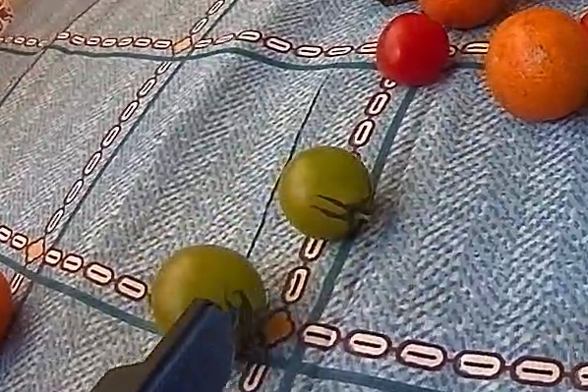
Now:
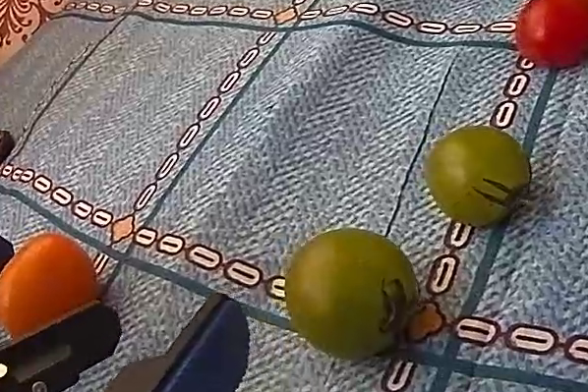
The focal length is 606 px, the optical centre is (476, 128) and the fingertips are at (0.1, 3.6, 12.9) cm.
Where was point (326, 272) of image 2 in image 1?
[183, 285]
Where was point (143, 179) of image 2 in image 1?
[53, 204]
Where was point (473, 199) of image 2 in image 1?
[314, 216]
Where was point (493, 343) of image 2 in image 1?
[333, 348]
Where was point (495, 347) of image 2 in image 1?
[335, 351]
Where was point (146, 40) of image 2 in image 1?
[61, 73]
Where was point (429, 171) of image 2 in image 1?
[281, 190]
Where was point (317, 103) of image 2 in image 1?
[199, 129]
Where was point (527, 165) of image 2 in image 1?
[374, 181]
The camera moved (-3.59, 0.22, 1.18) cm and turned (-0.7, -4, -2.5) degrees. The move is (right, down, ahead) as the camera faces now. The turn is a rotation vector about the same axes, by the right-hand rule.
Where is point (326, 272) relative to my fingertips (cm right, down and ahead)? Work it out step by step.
Same point in image 1: (183, 285)
Lens distortion: too large to triangulate
Depth by eye ≈ 14.1 cm
Right of the camera ≈ -3.6 cm
Down from the camera ≈ 3.5 cm
Offset = (right, down, depth) − fingertips = (-3.6, 3.5, 14.1) − (0.1, 3.6, 12.9) = (-3.7, -0.1, 1.2) cm
Would closing now pinch that exact spot? maybe
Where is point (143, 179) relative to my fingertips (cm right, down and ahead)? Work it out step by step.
Same point in image 1: (53, 204)
Lens distortion: too large to triangulate
Depth by eye ≈ 21.6 cm
Right of the camera ≈ -13.4 cm
Down from the camera ≈ 2.0 cm
Offset = (right, down, depth) − fingertips = (-13.4, 2.0, 21.6) − (0.1, 3.6, 12.9) = (-13.5, -1.6, 8.7) cm
Would closing now pinch that exact spot? no
